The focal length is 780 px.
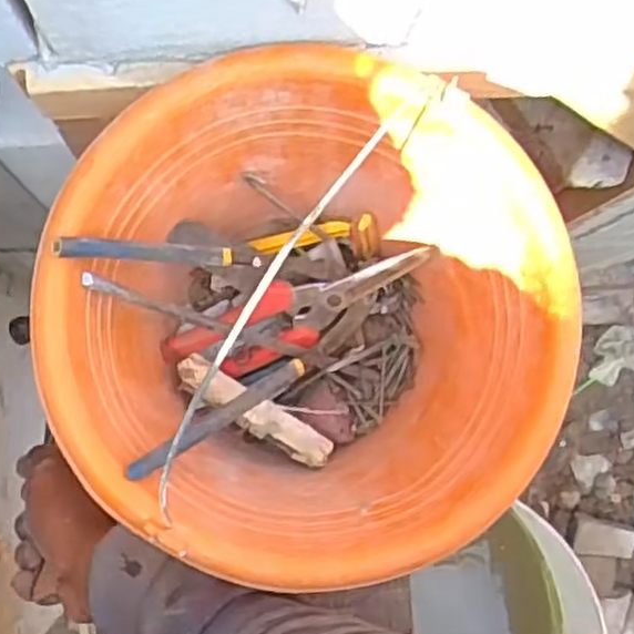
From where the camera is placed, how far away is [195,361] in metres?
0.48

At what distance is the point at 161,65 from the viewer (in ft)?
1.29

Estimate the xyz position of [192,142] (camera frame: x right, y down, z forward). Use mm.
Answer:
(-64, -88, 398)

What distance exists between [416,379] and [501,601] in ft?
8.15

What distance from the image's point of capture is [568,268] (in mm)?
376

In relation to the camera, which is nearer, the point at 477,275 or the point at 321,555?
the point at 321,555

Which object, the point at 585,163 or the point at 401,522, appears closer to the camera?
the point at 401,522

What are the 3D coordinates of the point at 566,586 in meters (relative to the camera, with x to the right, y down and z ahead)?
(0.775, 0.841, 2.423)

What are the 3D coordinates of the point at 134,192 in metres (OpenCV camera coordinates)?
(-0.093, -0.063, 0.395)

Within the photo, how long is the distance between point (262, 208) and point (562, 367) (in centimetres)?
22.1

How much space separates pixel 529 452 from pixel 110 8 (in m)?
0.28

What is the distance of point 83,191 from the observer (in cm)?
36.7

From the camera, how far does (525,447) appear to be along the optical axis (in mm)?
373

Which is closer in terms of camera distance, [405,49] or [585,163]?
[405,49]

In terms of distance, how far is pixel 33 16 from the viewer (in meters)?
0.34

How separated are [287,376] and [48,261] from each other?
0.14 m

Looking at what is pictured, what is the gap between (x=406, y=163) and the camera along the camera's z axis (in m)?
0.42

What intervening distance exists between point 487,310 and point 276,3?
191 mm

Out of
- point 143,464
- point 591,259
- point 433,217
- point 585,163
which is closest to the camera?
point 143,464

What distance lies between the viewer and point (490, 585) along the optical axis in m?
2.69

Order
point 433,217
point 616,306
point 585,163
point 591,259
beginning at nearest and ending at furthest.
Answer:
1. point 433,217
2. point 585,163
3. point 591,259
4. point 616,306

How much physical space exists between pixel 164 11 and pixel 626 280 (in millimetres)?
2660

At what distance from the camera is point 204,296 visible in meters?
0.52
